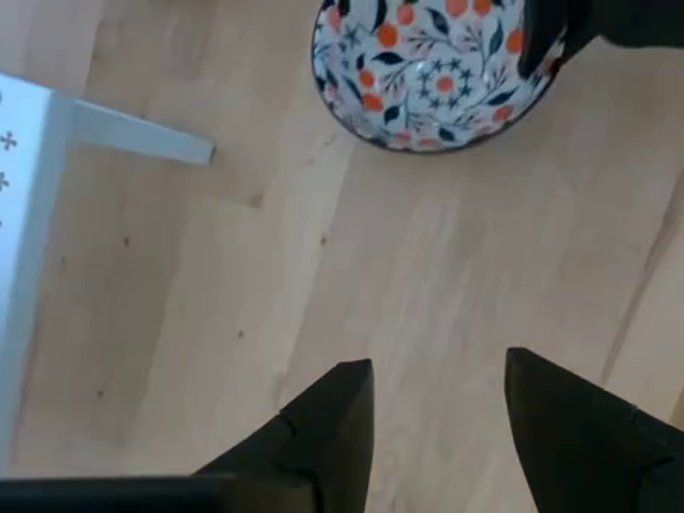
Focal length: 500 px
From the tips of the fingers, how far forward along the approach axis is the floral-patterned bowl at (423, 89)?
Around 7.6 in forward.
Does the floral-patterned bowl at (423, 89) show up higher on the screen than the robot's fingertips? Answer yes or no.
Yes.
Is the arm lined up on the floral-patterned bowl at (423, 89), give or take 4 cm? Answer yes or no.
no
